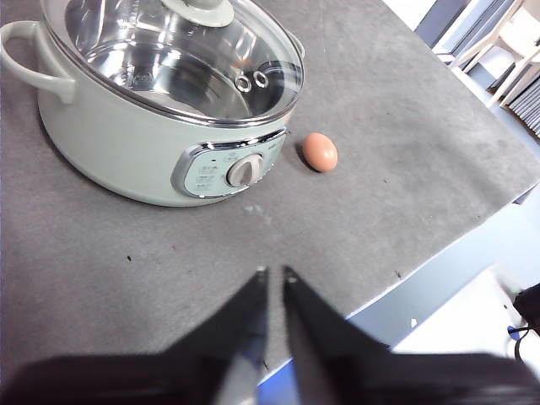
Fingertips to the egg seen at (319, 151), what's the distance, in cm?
40.0 centimetres
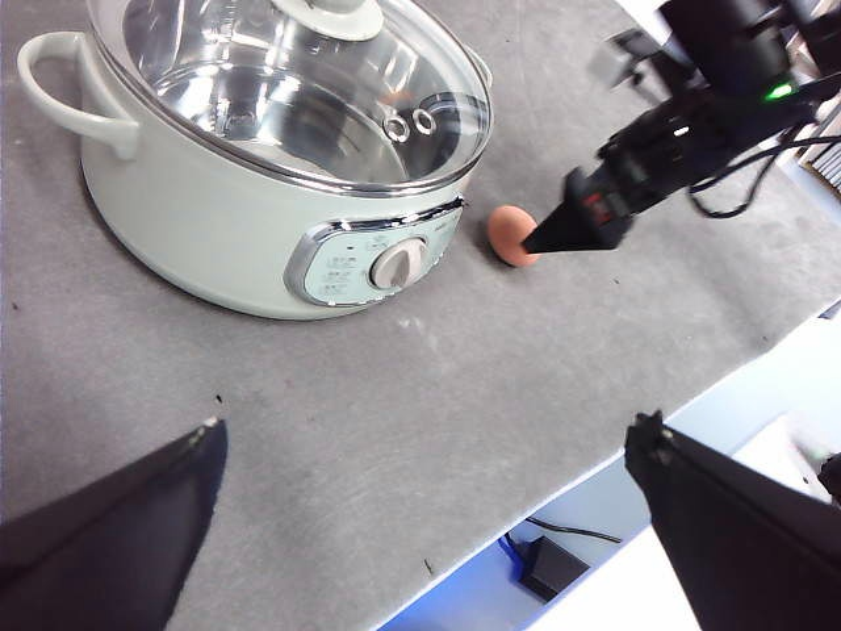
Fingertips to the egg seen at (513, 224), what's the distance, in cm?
40.4 centimetres
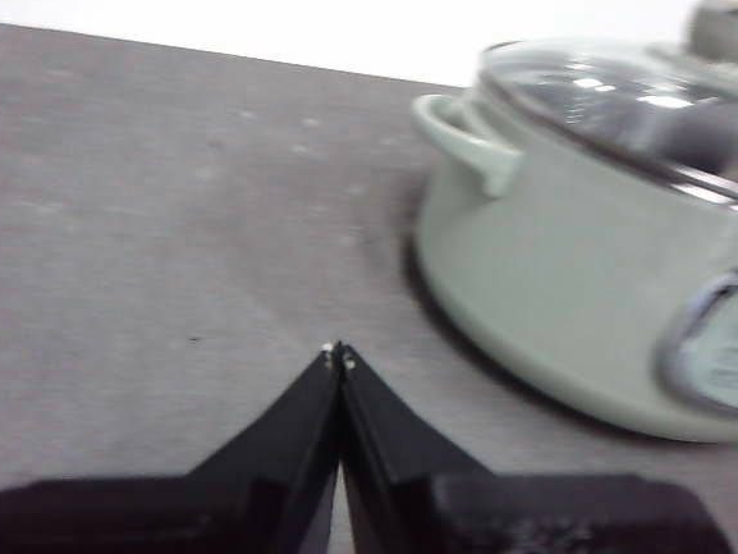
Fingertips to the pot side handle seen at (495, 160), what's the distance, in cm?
16.9 centimetres
